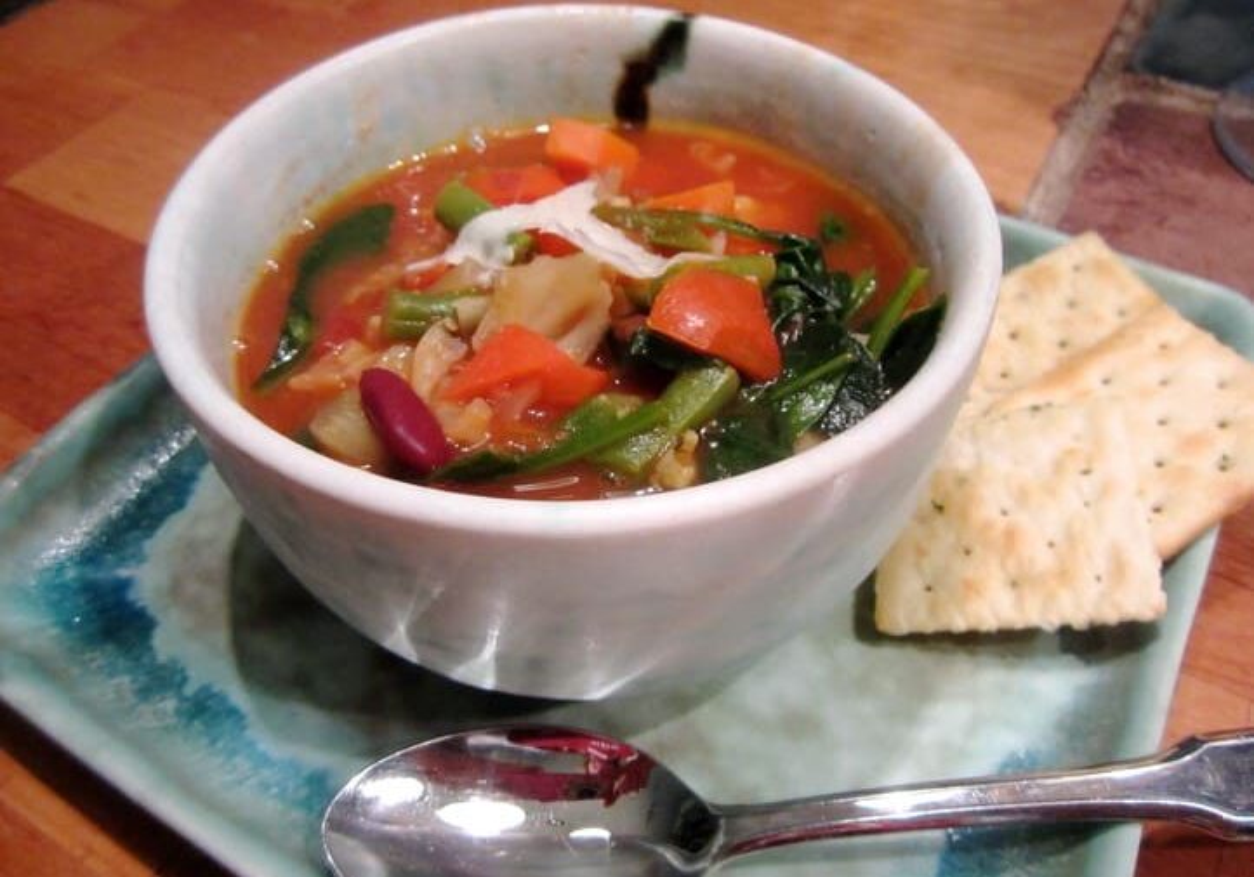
Can you tell how far the shredded cheese is from the camera?
Options: 64 millimetres | 298 millimetres | 138 millimetres
298 millimetres
Using depth, how far is the green bean seen at (676, 417) from the shredded cheese seen at (560, 223)?
Options: 78 millimetres | 119 millimetres | 52 millimetres
52 millimetres
From where this photo was taken, how far away is the carrot slice seen at (525, 365)?
Options: 144 millimetres | 77 millimetres | 269 millimetres | 41 millimetres
269 millimetres
Tell me how far into the scene the vegetable soup sits, measured from the camera.
Options: 280 millimetres | 421 millimetres | 186 millimetres
280 millimetres
what is distance of the green bean seen at (676, 417) to the camera
Options: 265 millimetres | 128 millimetres
265 millimetres
From where the camera stands, is the spot at pixel (999, 473) or the red kidney bean seen at (403, 421) closer?
Options: the red kidney bean seen at (403, 421) | the spot at pixel (999, 473)
the red kidney bean seen at (403, 421)
Say the depth of the green leafy vegetable seen at (570, 445).
Options: 263 millimetres | 125 millimetres
263 millimetres
